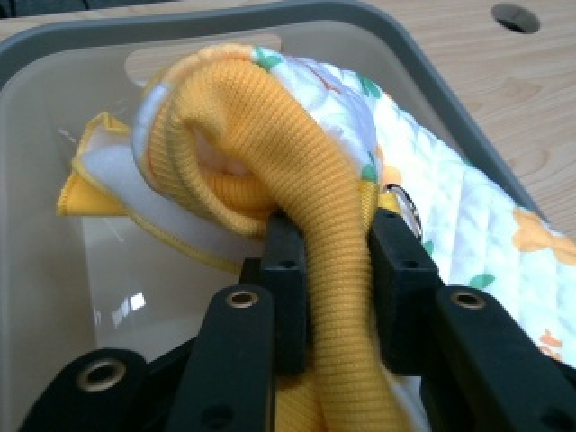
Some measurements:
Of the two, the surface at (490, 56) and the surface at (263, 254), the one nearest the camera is the surface at (263, 254).
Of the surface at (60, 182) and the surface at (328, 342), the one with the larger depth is the surface at (60, 182).
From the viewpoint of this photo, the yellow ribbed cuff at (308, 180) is 8.9 cm away.
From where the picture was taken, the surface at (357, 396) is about 7.6 cm away.
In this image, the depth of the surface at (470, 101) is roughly 31.1 cm.
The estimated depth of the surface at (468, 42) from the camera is 35.1 cm.
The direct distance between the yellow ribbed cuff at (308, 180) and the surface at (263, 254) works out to 2.0 cm.
